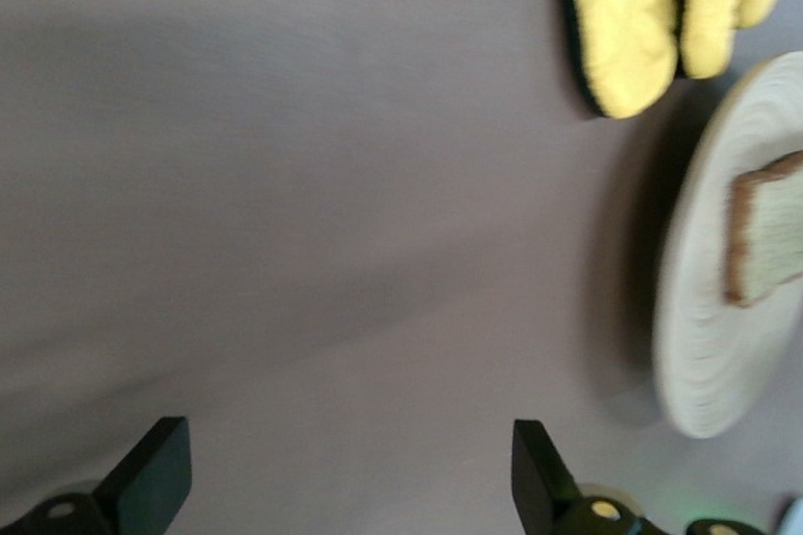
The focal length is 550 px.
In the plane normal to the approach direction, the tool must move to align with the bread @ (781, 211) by 33.1 centimetres to the right and 6.5 centimetres up.
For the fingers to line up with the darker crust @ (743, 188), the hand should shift 27.9 centimetres to the right.
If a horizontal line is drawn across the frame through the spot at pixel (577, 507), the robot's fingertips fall above it.
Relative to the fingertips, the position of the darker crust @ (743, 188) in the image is higher.
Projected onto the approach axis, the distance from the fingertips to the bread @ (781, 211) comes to 28.3 centimetres.
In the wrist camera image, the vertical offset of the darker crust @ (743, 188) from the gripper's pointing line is 8.3 centimetres up.
